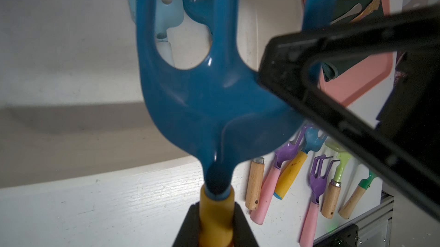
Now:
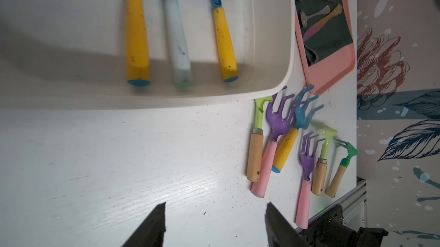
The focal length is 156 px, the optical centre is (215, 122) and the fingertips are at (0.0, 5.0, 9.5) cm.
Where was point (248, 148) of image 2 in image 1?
[248, 175]
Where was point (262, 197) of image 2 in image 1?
[260, 224]
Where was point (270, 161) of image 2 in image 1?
[271, 189]
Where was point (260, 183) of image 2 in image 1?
[259, 211]
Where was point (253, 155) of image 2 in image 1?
[252, 185]
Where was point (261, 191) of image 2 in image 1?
[259, 219]
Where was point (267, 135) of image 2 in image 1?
[270, 161]
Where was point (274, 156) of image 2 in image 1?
[276, 183]
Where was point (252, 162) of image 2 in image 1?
[251, 191]
